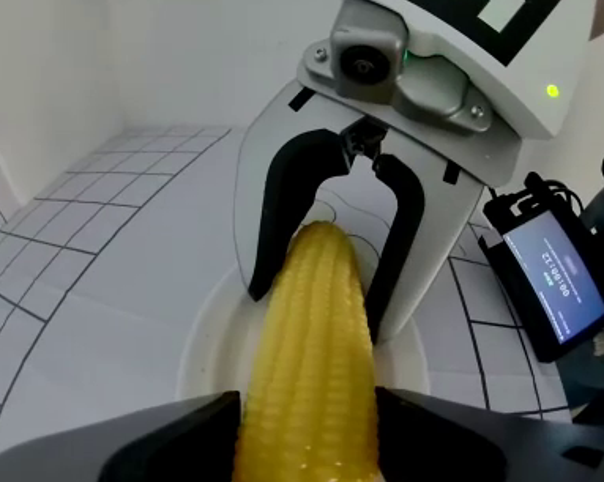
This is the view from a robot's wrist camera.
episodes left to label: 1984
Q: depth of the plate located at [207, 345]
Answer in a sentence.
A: The z-distance from the camera to the plate located at [207, 345] is 0.114 m.
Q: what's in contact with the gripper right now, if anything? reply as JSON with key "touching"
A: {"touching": "corn cob"}
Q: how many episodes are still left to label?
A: There are 1984 episodes left to label.
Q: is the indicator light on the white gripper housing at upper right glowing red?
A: no, it's yellow-green
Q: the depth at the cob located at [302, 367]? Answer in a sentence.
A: The range from the camera to the cob located at [302, 367] is 0.074 m.
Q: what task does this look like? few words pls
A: handing corn between two grippers, over a plate
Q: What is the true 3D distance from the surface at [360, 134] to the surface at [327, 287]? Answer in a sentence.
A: The 3D distance between the surface at [360, 134] and the surface at [327, 287] comes to 0.082 m.
